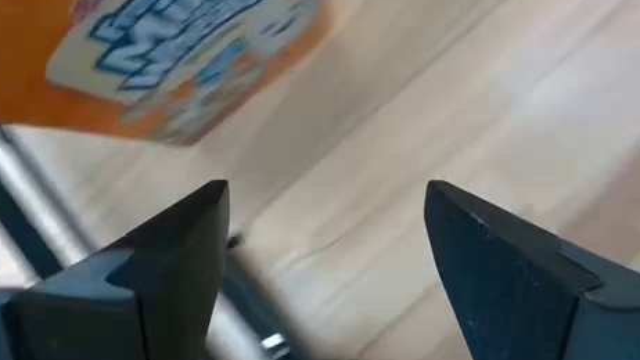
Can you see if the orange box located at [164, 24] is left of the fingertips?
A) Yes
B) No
A
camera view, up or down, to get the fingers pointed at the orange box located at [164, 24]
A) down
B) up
B
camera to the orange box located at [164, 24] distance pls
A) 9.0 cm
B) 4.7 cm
A
